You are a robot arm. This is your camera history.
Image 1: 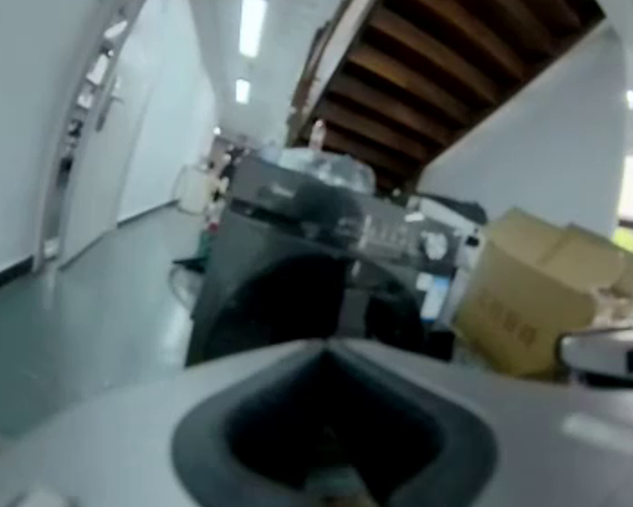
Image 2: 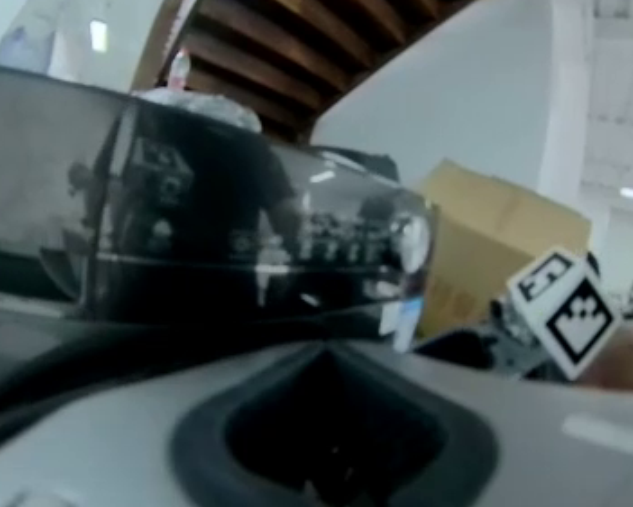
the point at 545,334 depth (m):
0.16
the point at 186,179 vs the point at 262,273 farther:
point at 262,273
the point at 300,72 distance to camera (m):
1.62
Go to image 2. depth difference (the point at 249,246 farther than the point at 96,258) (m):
0.05
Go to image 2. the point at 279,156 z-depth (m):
0.18
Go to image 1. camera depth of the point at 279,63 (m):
2.96
